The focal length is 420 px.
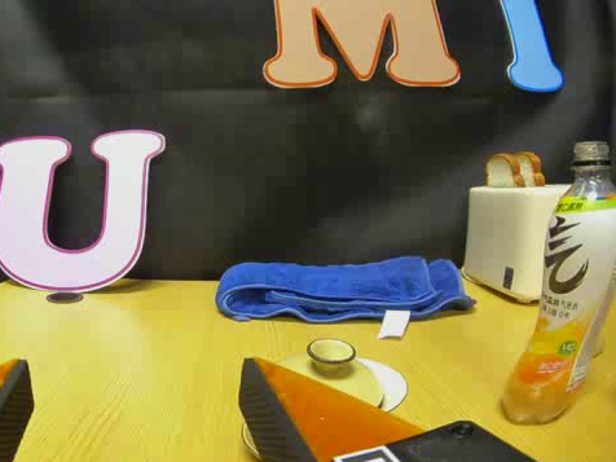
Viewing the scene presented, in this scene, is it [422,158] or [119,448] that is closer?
[119,448]

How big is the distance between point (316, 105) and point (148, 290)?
1.416 ft

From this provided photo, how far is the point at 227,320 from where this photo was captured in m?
0.50

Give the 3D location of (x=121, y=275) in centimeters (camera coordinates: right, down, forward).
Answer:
(-28.3, 8.3, 59.1)

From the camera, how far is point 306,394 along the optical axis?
129 mm

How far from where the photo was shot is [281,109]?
25.37 inches

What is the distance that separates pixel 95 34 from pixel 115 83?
0.369ft

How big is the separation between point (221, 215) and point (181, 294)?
0.16 m

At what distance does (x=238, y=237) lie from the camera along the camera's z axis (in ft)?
2.25

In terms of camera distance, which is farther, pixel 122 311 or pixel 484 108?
pixel 484 108

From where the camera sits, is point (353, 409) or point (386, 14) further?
point (386, 14)

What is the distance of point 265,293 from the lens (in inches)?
21.32

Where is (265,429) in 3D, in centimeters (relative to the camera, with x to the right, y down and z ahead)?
(-0.7, 7.1, 12.0)

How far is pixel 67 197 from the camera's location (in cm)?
60.0

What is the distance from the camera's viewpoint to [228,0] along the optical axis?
0.59 meters

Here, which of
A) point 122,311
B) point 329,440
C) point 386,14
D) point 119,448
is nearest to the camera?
point 329,440

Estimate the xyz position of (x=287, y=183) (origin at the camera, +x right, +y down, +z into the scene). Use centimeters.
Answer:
(-3.2, -8.7, 67.4)

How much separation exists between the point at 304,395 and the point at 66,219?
0.62 m

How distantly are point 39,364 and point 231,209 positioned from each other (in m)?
0.43

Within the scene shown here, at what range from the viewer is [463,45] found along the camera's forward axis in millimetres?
653

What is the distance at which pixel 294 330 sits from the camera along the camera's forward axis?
47.7 centimetres

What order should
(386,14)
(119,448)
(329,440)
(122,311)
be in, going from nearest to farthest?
1. (329,440)
2. (119,448)
3. (122,311)
4. (386,14)

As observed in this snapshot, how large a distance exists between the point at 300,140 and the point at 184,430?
52.5cm
